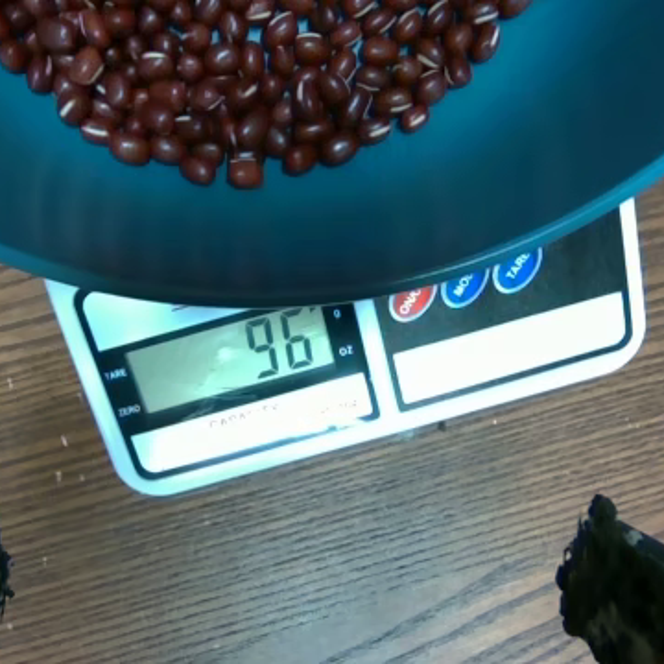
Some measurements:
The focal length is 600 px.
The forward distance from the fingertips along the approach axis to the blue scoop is 0.03m.
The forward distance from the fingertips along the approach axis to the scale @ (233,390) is 0.07m.
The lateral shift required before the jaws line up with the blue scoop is 0.05m to the right.
